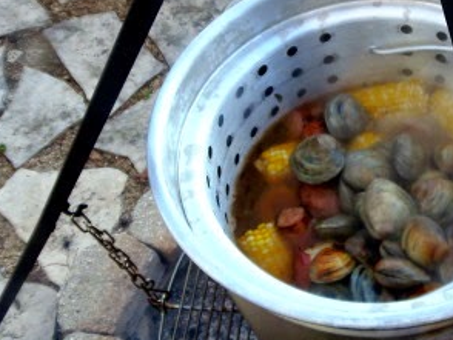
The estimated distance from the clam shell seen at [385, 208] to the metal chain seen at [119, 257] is 327 millimetres.
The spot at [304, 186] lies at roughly 782 millimetres from the camera.
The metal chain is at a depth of 891 millimetres.
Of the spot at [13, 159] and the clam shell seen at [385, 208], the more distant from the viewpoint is the spot at [13, 159].
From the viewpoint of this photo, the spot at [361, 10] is 748 millimetres away.
